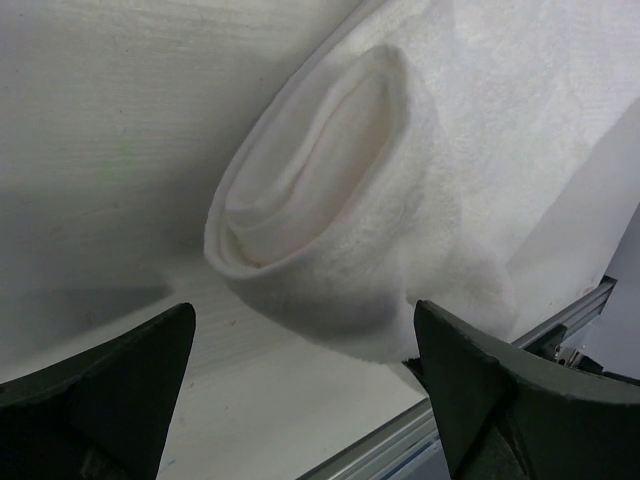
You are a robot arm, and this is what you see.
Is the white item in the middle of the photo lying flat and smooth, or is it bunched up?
It is bunched up, with folds in it.
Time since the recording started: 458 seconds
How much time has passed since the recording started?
458 seconds have passed since the recording started.
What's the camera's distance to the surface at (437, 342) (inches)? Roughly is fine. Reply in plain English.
The z-distance from the camera to the surface at (437, 342) is 5 inches.
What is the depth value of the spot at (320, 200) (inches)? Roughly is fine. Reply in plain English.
In this image, the depth of the spot at (320, 200) is roughly 5 inches.
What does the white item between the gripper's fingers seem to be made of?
It seems to be made of soft, fuzzy fabric.
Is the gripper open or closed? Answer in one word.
Open
